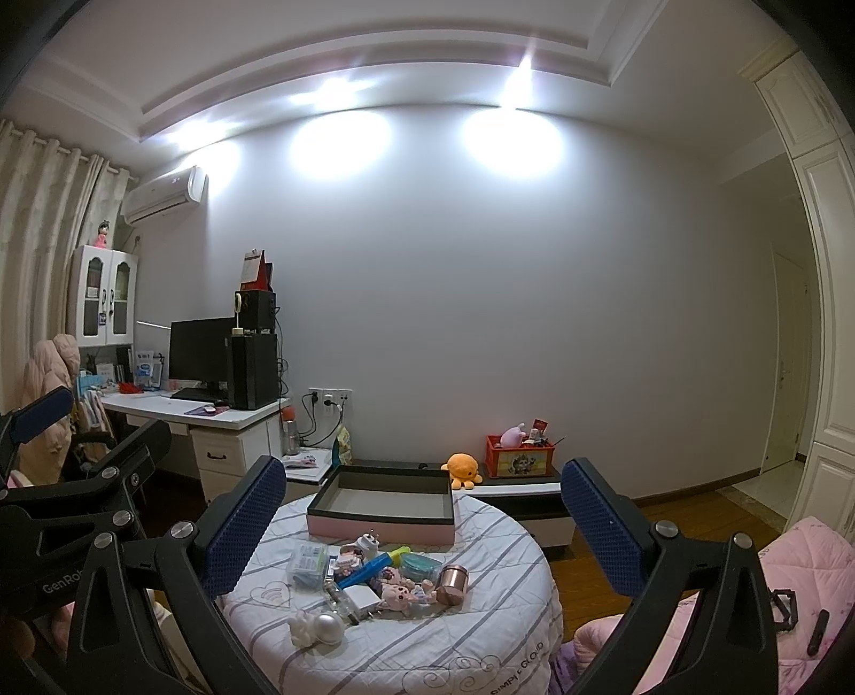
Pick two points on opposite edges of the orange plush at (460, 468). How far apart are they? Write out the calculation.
Actual size ≈ 18.2 cm
Edge pixels: (453, 454), (472, 489)
Size in the image = √((472 − 453)² + (489 − 454)²) = 40 px
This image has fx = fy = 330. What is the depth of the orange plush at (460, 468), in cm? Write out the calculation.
Depth = focal length × actual size ÷ size in the image = 330 × 18.2 ÷ 40 = 150.2 cm
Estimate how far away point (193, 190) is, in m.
1.598
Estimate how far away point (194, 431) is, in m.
1.224
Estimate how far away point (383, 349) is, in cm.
170.9
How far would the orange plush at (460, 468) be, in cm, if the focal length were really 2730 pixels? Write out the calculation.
Depth = focal length × actual size ÷ size in the image = 2730 × 18.2 ÷ 40 = 1242.2 cm
